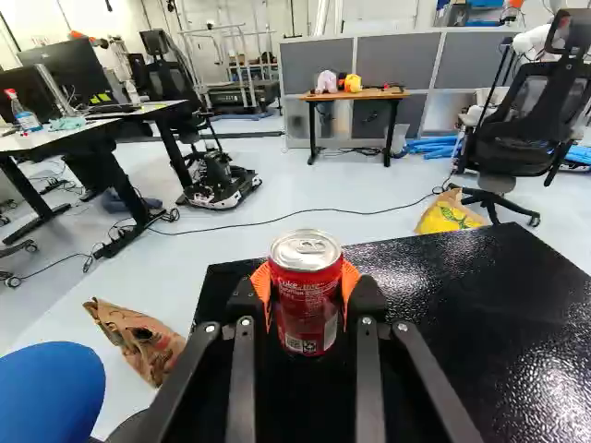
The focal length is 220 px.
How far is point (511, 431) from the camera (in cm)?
15.5
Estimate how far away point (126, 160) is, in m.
3.144
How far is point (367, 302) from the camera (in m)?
0.138
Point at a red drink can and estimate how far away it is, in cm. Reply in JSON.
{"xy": [307, 300], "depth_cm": 16.5}
